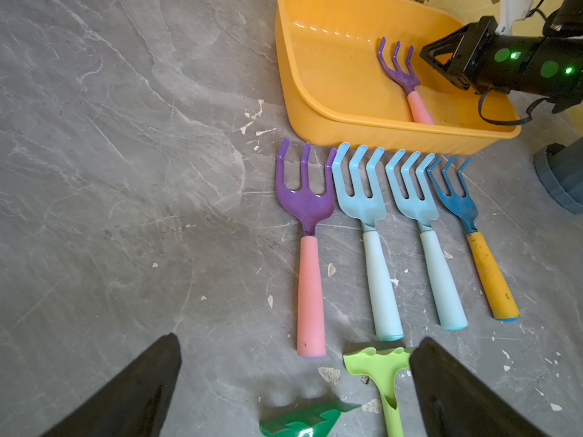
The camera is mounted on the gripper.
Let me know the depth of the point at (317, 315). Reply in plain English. The camera is separated from the point at (317, 315) by 221 mm.
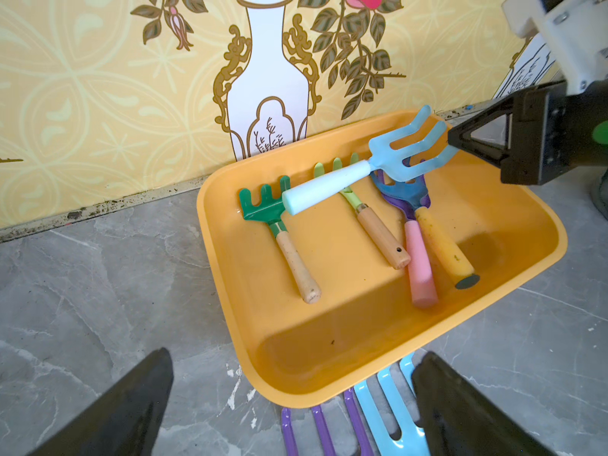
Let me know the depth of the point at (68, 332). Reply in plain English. The camera is separated from the point at (68, 332) by 263 mm.
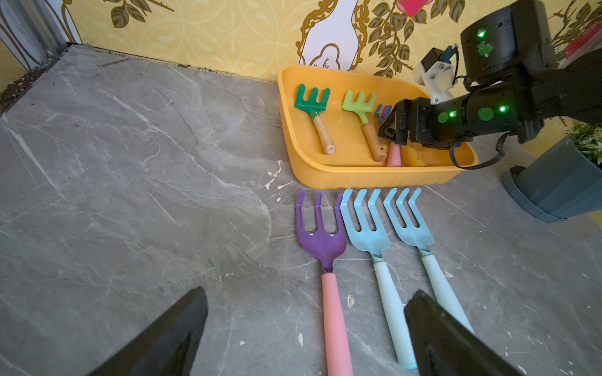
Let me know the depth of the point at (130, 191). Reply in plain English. The camera is separated from the point at (130, 191) by 264 mm.
